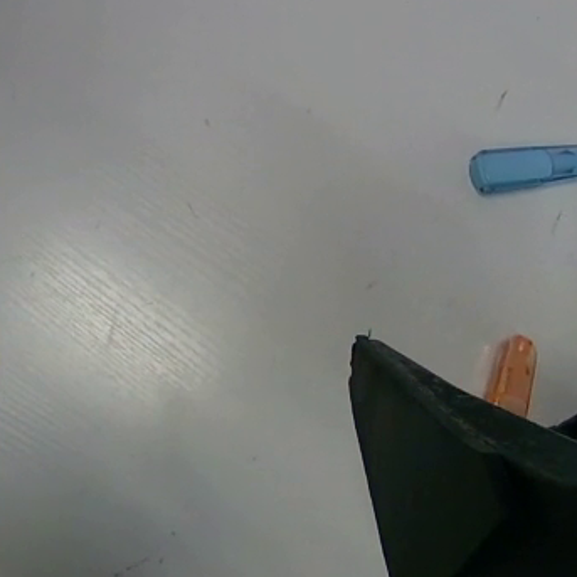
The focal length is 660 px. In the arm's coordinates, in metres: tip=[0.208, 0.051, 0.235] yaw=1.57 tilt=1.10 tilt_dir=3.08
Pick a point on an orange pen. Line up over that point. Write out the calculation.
Orange pen: at (508, 389)
Going straight down, the gripper lands at: (131, 387)
Offset right in the image ≈ 0.220 m
Offset up in the image ≈ 0.001 m
Image right, in the arm's axes = (cos(yaw), sin(yaw)) = (cos(1.57), sin(1.57)) = (0.001, 1.000)
Image up, in the arm's axes = (-sin(yaw), cos(yaw)) = (-1.000, 0.001)
Move = offset right × image right + offset up × image up = 0.220 × (0.001, 1.000) + 0.001 × (-1.000, 0.001) = (-0.001, 0.220) m
Goal = tip + move = (0.208, 0.051) + (-0.001, 0.220) = (0.207, 0.271) m
Distance to move = √((-0.001)² + 0.220²) = 0.220 m
Lined up to begin with (within 0.02 m)? 0.220 ≥ 0.02, so no
